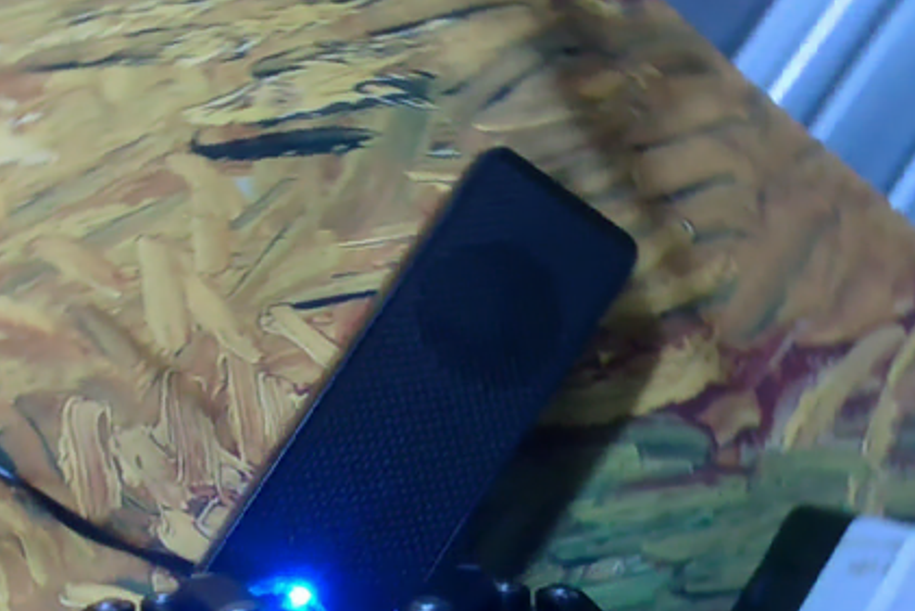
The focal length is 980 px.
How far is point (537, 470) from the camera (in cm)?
33.7
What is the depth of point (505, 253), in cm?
28.6
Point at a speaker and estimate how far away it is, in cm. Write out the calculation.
Position in the image: (437, 390)
Opposite edges: (346, 352), (507, 460)
Apparent size = sqrt((507 - 346)^2 + (460 - 352)^2) = 194 px
Physical size ≈ 5.7 cm
Distance = focal length * physical size / apparent size = 980 * 5.7 / 194 = 28.8 cm
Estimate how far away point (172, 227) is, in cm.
33.2
